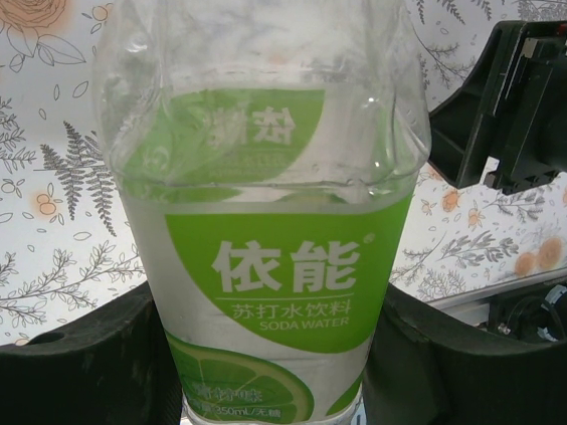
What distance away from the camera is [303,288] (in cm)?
7.3

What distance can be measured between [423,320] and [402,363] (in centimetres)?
1.4

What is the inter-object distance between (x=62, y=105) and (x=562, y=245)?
518 mm

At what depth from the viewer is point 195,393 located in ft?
0.319

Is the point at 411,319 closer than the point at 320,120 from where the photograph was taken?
No

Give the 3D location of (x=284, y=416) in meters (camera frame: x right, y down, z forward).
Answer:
(0.000, 0.054, 0.103)

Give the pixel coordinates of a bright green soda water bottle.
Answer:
(266, 274)

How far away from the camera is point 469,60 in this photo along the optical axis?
34.8 centimetres

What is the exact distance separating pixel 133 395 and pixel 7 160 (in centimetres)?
21.0

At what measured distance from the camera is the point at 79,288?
25.8cm

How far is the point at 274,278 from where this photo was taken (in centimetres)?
7.1

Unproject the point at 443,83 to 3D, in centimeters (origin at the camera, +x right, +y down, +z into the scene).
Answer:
(13.7, -11.0, 34.2)

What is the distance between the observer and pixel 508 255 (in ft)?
1.399

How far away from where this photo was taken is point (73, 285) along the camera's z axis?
0.256 metres

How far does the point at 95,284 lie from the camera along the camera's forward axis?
0.262 metres

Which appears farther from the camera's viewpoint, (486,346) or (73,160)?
(73,160)

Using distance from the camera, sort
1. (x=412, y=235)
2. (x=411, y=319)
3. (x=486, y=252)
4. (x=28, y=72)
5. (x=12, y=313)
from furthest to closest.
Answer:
(x=486, y=252), (x=412, y=235), (x=12, y=313), (x=28, y=72), (x=411, y=319)

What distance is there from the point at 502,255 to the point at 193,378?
41.5 centimetres
